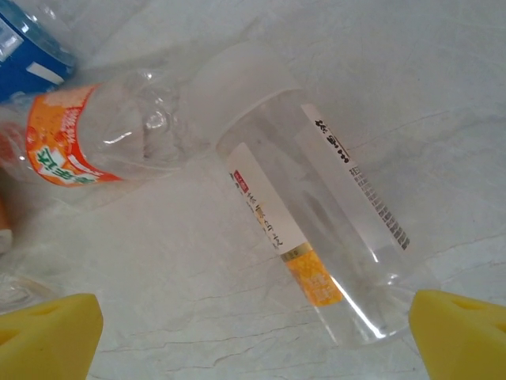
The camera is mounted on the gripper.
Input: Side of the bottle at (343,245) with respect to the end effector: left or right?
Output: right
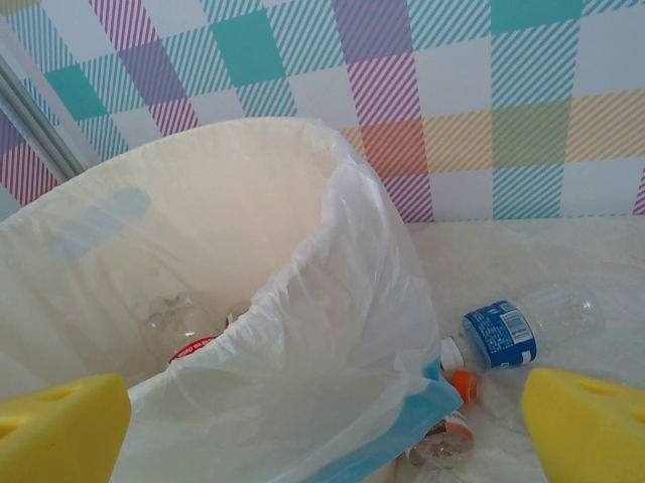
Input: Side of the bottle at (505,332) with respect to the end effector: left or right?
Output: right
